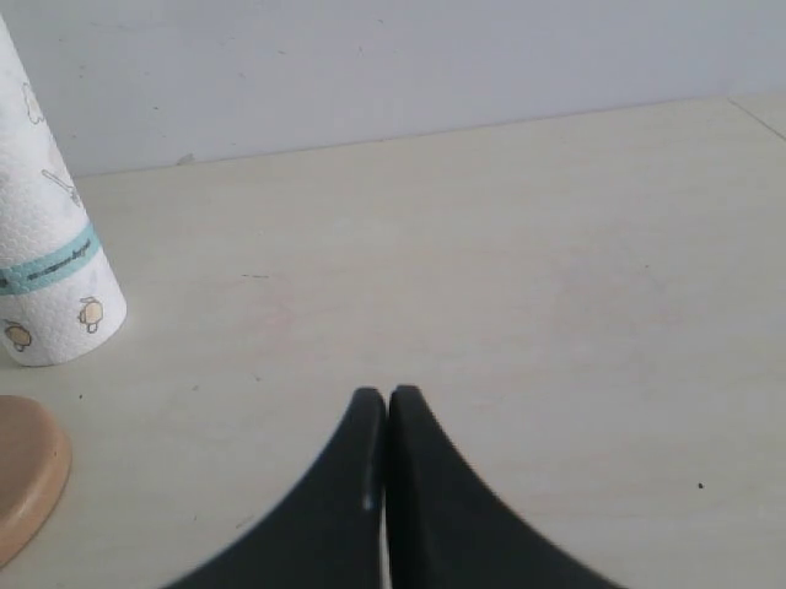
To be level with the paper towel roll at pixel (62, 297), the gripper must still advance 26.9 cm.
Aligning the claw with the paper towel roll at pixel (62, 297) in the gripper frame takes 21.1 cm to the left and 8.4 cm down.
